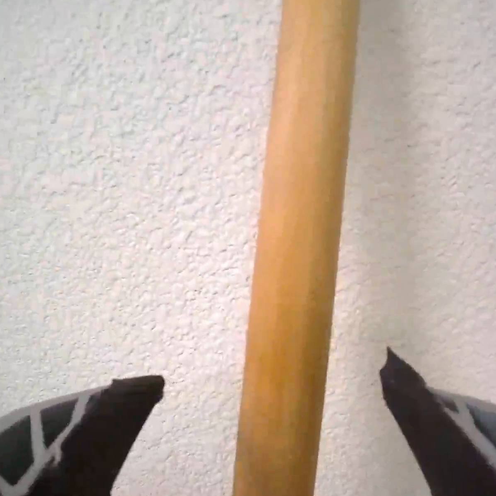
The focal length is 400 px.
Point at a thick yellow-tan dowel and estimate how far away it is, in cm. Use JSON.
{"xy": [313, 100], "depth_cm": 13.4}
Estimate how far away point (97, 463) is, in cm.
8.6
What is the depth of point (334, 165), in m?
0.137
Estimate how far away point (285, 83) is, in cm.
13.8
